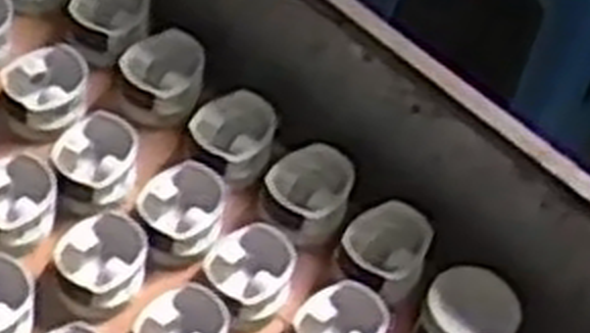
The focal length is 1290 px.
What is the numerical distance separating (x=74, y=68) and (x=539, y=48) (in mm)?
615

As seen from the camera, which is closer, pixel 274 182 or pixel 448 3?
pixel 274 182

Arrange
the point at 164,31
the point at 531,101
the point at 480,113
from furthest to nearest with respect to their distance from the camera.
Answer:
the point at 531,101, the point at 164,31, the point at 480,113

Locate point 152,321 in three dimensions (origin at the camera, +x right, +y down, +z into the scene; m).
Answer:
(-0.111, 0.121, 1.001)

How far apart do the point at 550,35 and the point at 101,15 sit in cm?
58.1

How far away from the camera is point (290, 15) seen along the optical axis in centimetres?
108.3

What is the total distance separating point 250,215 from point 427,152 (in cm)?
15.7

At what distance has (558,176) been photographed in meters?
0.997

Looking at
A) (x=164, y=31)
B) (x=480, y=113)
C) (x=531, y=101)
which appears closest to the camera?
(x=480, y=113)

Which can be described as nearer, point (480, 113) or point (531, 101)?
point (480, 113)

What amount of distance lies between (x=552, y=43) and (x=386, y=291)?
57.8 cm

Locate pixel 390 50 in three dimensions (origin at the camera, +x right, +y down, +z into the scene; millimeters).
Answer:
(74, -91, 1045)

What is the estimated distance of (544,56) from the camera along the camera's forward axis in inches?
60.60

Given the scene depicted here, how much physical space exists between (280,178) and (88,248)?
0.181m

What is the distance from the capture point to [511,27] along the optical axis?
1.710 m

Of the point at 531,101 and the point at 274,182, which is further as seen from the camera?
the point at 531,101

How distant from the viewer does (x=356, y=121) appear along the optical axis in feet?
3.639

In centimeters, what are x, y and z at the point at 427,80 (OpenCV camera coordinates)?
(10.2, -6.6, 103.7)

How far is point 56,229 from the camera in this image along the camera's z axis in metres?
1.077

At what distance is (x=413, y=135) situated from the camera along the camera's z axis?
1075 millimetres

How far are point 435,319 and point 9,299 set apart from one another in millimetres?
338

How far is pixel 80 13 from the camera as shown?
3.803 feet

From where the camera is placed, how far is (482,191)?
1056 mm
